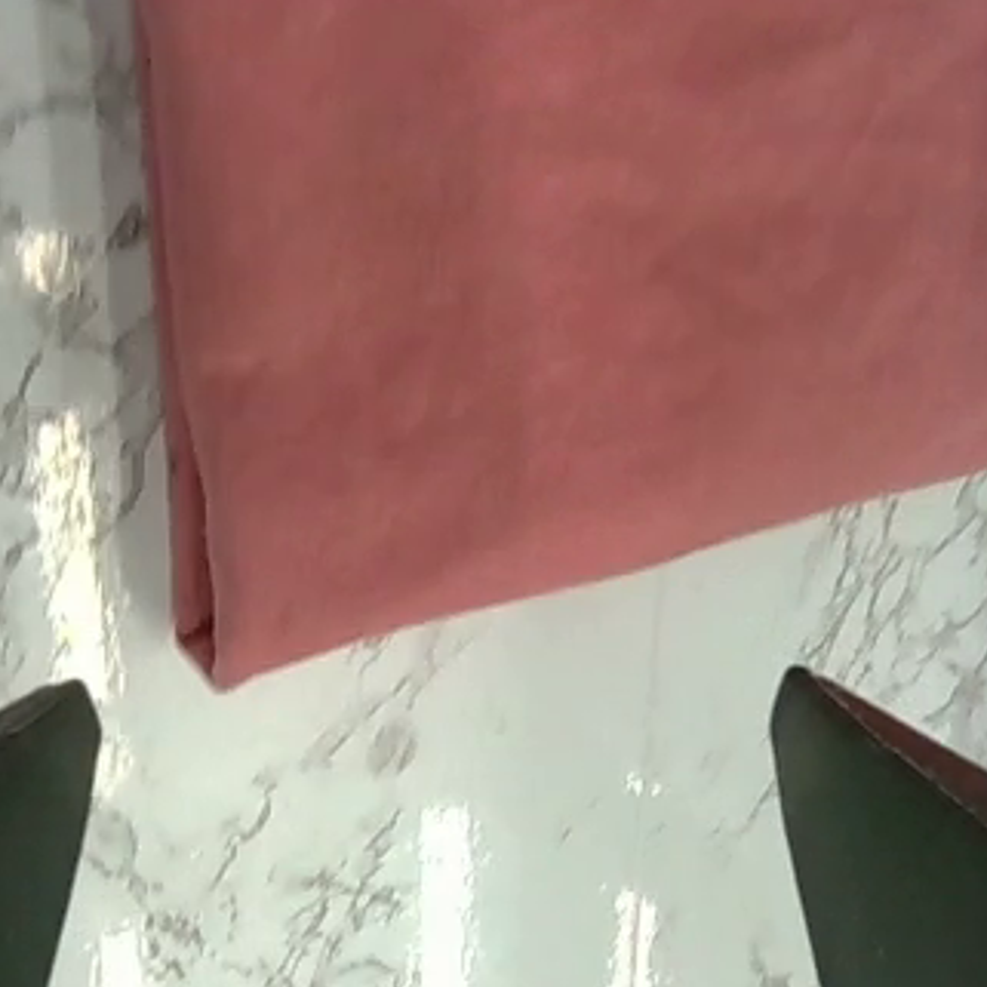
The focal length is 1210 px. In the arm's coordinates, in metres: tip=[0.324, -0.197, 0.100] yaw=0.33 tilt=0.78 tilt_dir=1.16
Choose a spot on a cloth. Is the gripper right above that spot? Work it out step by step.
Cloth: pixel (619, 158)
Where the gripper would land: (208, 558)
Error right in the picture: about 0.088 m
Error up in the picture: about 0.063 m
Picture right, in the arm's axes = (cos(yaw), sin(yaw)) = (cos(0.33), sin(0.33)) = (0.946, 0.324)
Picture up, in the arm's axes = (-sin(yaw), cos(yaw)) = (-0.324, 0.946)
Move = error right * picture right + error up * picture up = 0.088 * (0.946, 0.324) + 0.063 * (-0.324, 0.946) = (0.063, 0.088) m
New position = tip + move = (0.324, -0.197) + (0.063, 0.088) = (0.387, -0.109) m
Length of the move = sqrt(0.063^2 + 0.088^2) = 0.108 m
Lined up (within 0.02 m)? 0.108 >= 0.02, so no
